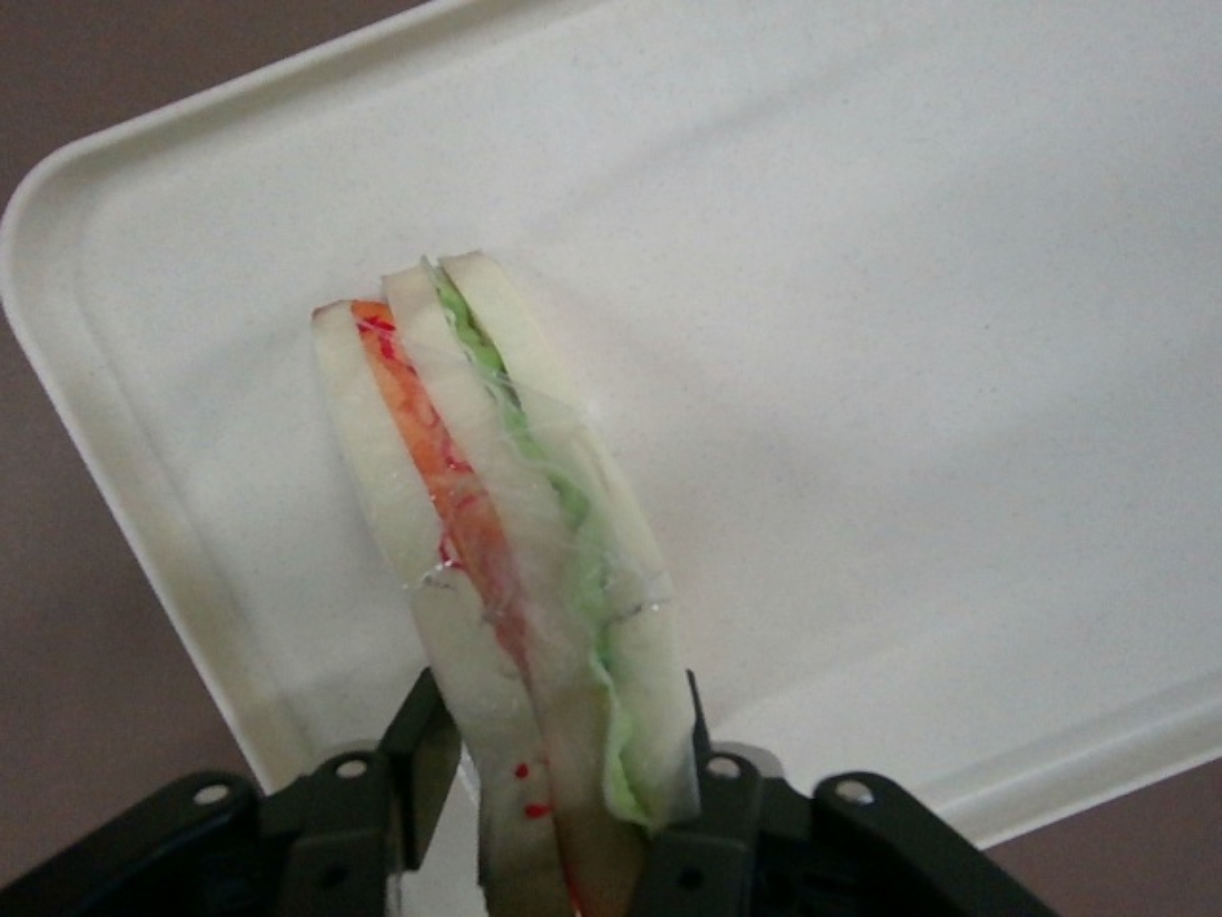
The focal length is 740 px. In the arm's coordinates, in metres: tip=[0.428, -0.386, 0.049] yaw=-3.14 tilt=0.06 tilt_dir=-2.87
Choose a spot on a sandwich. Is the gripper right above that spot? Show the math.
Sandwich: at (501, 574)
Where the gripper would land: (561, 705)
Gap right in the image: about -0.009 m
Gap up in the image: about 0.041 m
Image right, in the arm's axes = (cos(yaw), sin(yaw)) = (cos(-3.14), sin(-3.14)) = (-1.000, -0.002)
Image up, in the arm's axes = (-sin(yaw), cos(yaw)) = (0.002, -1.000)
Move = gap right * image right + gap up * image up = -0.009 * (-1.000, -0.002) + 0.041 * (0.002, -1.000) = (0.009, -0.041) m
Goal = tip + move = (0.428, -0.386) + (0.009, -0.041) = (0.437, -0.427) m
Distance to move = sqrt(0.009^2 + (-0.041)^2) = 0.042 m
Lined up (within 0.02 m)? 0.042 >= 0.02, so no
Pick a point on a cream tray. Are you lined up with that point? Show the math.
Cream tray: at (860, 287)
Where the gripper would land: (561, 705)
Gap right in the image: about 0.081 m
Gap up in the image: about 0.094 m
Image right, in the arm's axes = (cos(yaw), sin(yaw)) = (cos(-3.14), sin(-3.14)) = (-1.000, -0.002)
Image up, in the arm's axes = (-sin(yaw), cos(yaw)) = (0.002, -1.000)
Move = gap right * image right + gap up * image up = 0.081 * (-1.000, -0.002) + 0.094 * (0.002, -1.000) = (-0.081, -0.094) m
Goal = tip + move = (0.428, -0.386) + (-0.081, -0.094) = (0.347, -0.480) m
Distance to move = sqrt((-0.081)^2 + (-0.094)^2) = 0.124 m
Lined up (within 0.02 m)? 0.124 >= 0.02, so no
